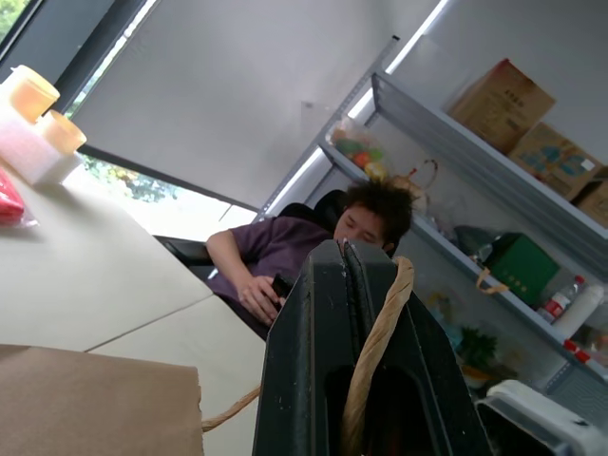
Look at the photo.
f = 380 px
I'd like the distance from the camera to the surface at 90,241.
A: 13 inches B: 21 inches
B: 21 inches
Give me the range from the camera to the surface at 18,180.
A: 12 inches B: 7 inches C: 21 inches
C: 21 inches
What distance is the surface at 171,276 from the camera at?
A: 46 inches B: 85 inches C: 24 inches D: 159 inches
C: 24 inches
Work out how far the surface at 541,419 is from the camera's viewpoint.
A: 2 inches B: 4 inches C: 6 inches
C: 6 inches
